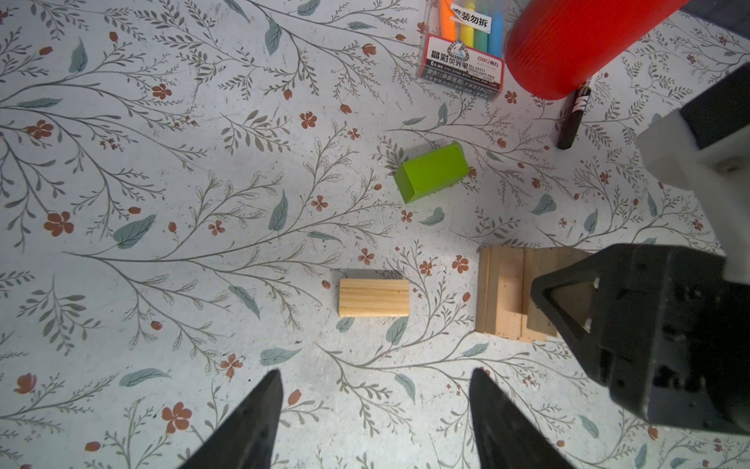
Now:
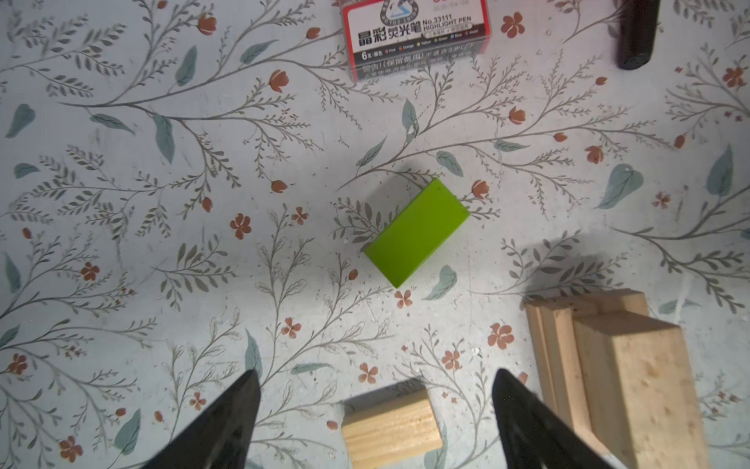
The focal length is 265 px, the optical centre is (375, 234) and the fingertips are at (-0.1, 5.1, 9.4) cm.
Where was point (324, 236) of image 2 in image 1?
[366, 154]
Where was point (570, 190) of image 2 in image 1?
[519, 196]
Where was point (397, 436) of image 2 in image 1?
[380, 297]
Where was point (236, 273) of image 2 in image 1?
[291, 149]
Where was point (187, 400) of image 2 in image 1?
[206, 224]
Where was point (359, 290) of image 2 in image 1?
[378, 198]
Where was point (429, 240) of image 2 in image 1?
[443, 174]
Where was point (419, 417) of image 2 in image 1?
[399, 289]
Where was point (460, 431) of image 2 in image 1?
[418, 318]
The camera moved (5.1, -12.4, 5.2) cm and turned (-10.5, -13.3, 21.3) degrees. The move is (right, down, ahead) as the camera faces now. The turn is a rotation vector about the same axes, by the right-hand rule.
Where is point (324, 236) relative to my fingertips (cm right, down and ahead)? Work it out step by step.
Same point in image 1: (366, 154)
Lens distortion: small
Without the rotation = (366, 154) rotated by (10.5, 13.3, -21.3) degrees = (388, 95)
Disparity in y = 95 - 236 = -141 px
Pixels from centre = 95 - 234 = -139 px
Depth = (focal length * move down - pixels from centre * move ahead) / disparity = (265 * (-12.4) - (-139) * 5.2) / (-141) = (-3286 - (-722.8)) / (-141) = -2563.2 / (-141) = 18.2 cm
Right of the camera = (x - centre x) * depth / focal length = (324 - 375) * 18.2 / 265 = -3.5 cm
Down from the camera = (y - centre y) * depth / focal length = (236 - 234) * 18.2 / 265 = 0.1 cm
Offset = (right, down, depth) - fingertips = (-3.5, 0.1, 18.2) - (-0.1, 5.1, 9.4) = (-3.4, -5.0, 8.8) cm
Between the fingers? no
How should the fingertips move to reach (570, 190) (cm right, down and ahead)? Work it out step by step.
Same point in image 1: (519, 196)
Lens distortion: small
Without the rotation = (519, 196) rotated by (10.5, 13.3, -21.3) degrees = (583, 57)
Disparity in y = 57 - 190 = -133 px
Pixels from centre = 57 - 234 = -177 px
Depth = (focal length * move down - pixels from centre * move ahead) / disparity = (265 * (-12.4) - (-177) * 5.2) / (-133) = (-3286 - (-920.4)) / (-133) = -2365.6 / (-133) = 17.8 cm
Right of the camera: about 13.1 cm
Down from the camera: about -2.8 cm
Offset = (right, down, depth) - fingertips = (13.1, -2.8, 17.8) - (-0.1, 5.1, 9.4) = (13.2, -7.9, 8.4) cm
Between the fingers? no
